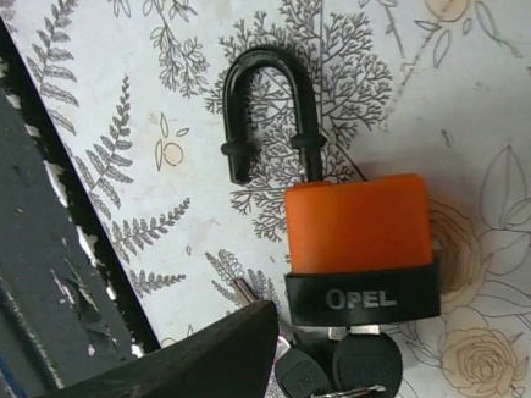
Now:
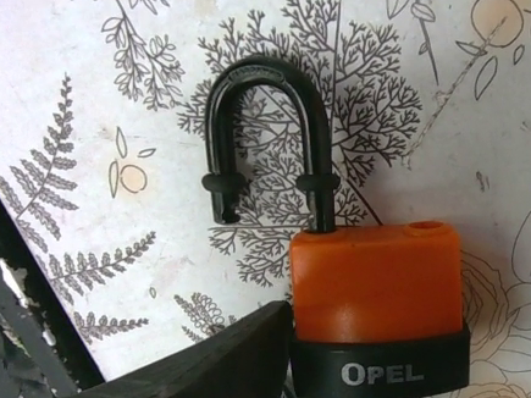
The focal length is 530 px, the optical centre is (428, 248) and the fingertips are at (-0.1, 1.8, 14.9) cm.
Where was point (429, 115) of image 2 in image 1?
[398, 84]
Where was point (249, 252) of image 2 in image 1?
[262, 211]
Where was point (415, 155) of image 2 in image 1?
[390, 119]
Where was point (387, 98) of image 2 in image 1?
[363, 72]
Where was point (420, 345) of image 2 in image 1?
[392, 274]
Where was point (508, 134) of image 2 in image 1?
[465, 95]
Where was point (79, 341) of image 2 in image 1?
[134, 295]
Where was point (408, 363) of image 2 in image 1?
[381, 289]
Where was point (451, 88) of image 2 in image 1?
[414, 59]
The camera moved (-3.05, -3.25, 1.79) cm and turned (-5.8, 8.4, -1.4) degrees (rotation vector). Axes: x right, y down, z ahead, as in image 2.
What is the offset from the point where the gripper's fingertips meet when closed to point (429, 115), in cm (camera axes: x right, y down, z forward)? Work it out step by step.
Same point in image 1: (398, 84)
Lens distortion: small
Corrected for the turn = (398, 84) rotated by (5.8, -8.4, 1.4) degrees = (321, 17)
Disparity in x = 321 − 429 = -108 px
Pixels from centre = 321 − 428 = -107 px
Depth = (focal length × move right − pixels from centre × move ahead) / disparity = (530 × (-3.05) − (-107) × 1.79) / (-108) = (-1616.5 − (-191.53)) / (-108) = -1424.97 / (-108) = 13.2 cm
Right of the camera = (x − centre x) × depth / focal length = (429 − 428) × 13.2 / 530 = 0.0 cm
Down from the camera = (y − centre y) × depth / focal length = (115 − 248) × 13.2 / 530 = -3.3 cm
Offset = (right, down, depth) − fingertips = (0.0, -3.3, 13.2) − (-0.1, 1.8, 14.9) = (0.1, -5.1, -1.7) cm
Would the fingertips close on that exact spot? no
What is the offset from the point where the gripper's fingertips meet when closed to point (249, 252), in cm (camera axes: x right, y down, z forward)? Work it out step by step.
Same point in image 1: (262, 211)
Lens distortion: small
Corrected for the turn = (262, 211) rotated by (5.8, -8.4, 1.4) degrees = (171, 147)
Disparity in y = 147 − 252 = -105 px
Pixels from centre = 147 − 248 = -101 px
Depth = (focal length × move down − pixels from centre × move ahead) / disparity = (530 × (-3.25) − (-101) × 1.79) / (-105) = (-1722.5 − (-180.79)) / (-105) = -1541.71 / (-105) = 14.7 cm
Right of the camera = (x − centre x) × depth / focal length = (249 − 428) × 14.7 / 530 = -5.0 cm
Down from the camera = (y − centre y) × depth / focal length = (252 − 248) × 14.7 / 530 = 0.1 cm
Offset = (right, down, depth) − fingertips = (-5.0, 0.1, 14.7) − (-0.1, 1.8, 14.9) = (-4.9, -1.7, -0.2) cm
Would the fingertips close on that exact spot? maybe
